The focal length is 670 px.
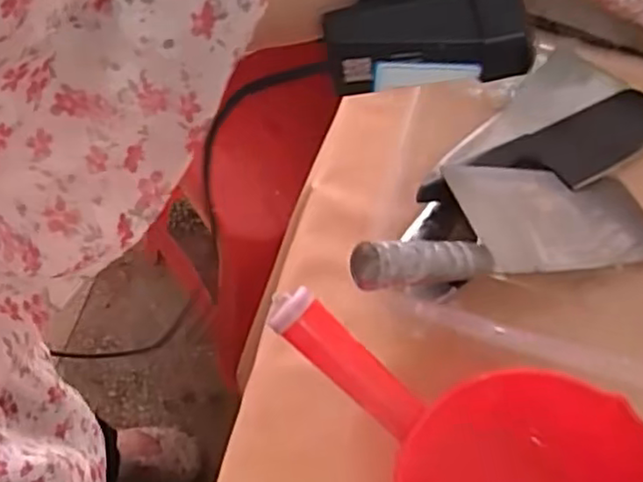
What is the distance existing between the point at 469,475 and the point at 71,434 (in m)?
0.28

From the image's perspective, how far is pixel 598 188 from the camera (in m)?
0.60

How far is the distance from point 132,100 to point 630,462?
0.39 metres

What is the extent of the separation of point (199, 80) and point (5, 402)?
22.9 cm

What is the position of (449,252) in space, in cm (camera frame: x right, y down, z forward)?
(8.4, 0.8, 44.8)

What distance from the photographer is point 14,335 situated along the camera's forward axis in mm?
233

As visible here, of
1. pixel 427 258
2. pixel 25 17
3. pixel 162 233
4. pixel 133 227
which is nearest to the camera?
pixel 25 17

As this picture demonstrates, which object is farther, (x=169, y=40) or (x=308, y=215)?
(x=308, y=215)

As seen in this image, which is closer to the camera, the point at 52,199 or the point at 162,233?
the point at 52,199

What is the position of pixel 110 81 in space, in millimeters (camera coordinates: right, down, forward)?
(-78, -59, 243)

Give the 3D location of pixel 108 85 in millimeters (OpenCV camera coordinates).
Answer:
(-79, -58, 243)

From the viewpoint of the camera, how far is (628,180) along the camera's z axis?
2.067 ft

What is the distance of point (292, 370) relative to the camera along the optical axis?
0.52 m

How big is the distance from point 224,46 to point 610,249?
41.5 cm

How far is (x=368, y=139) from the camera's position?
61.3 centimetres

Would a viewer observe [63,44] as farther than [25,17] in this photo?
Yes

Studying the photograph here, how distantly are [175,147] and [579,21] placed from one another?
1.794 feet

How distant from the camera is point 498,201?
0.52 meters

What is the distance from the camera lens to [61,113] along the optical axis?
0.24 m

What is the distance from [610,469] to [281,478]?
22.3 cm

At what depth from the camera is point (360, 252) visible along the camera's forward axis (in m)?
0.42

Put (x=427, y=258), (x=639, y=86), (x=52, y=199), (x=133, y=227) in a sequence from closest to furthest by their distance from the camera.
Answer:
(x=52, y=199) → (x=133, y=227) → (x=427, y=258) → (x=639, y=86)

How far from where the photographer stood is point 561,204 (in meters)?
0.56
